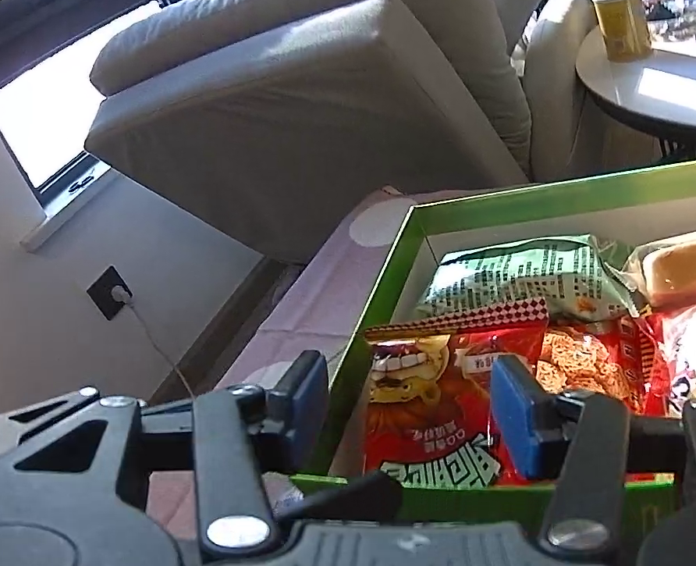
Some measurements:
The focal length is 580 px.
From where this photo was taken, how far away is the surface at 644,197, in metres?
I'd estimate 0.304 metres.
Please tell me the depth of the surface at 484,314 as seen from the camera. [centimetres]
It's roughly 25.8 centimetres from the lens.
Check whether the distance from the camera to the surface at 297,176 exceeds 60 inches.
no
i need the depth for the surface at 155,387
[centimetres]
Depth: 123.4 centimetres.
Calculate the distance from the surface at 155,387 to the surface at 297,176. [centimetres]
I'd say 71.6 centimetres.
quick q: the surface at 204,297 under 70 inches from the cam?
yes
